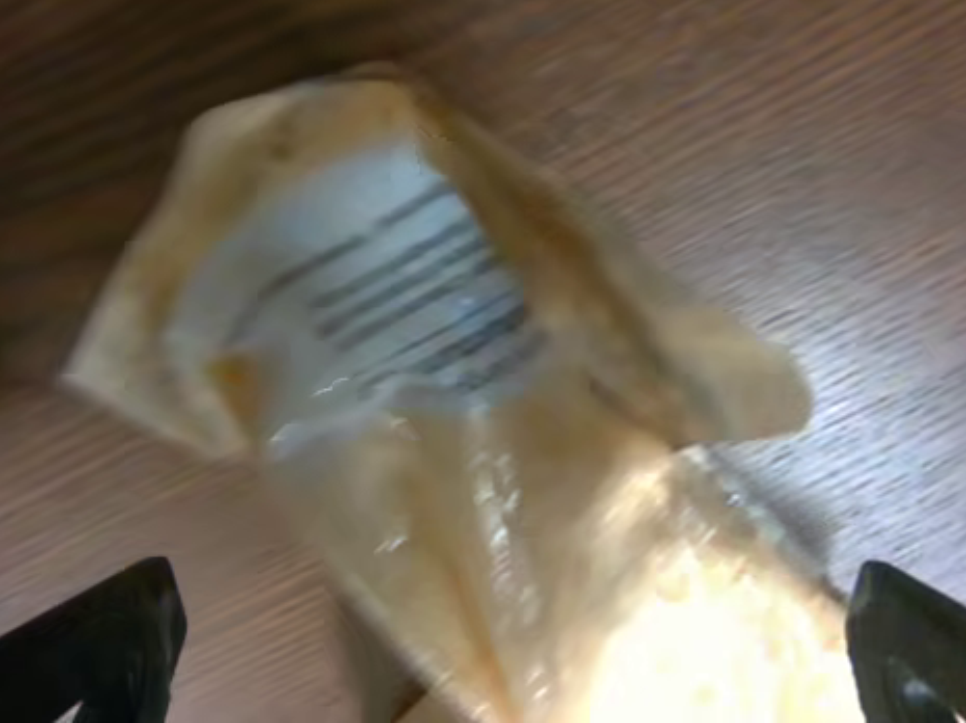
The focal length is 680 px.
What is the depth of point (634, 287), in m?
0.13
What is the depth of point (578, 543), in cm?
14.2
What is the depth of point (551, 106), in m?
0.12
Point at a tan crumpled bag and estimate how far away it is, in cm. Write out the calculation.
Location: (462, 433)
Edges: (375, 624), (645, 258)
Apparent span = √((645 - 375)² + (624 - 258)²) = 455 px
Actual span ≈ 9.7 cm
Distance from the camera = focal length × actual span / apparent span = 680 × 9.7 / 455 = 14.5 cm
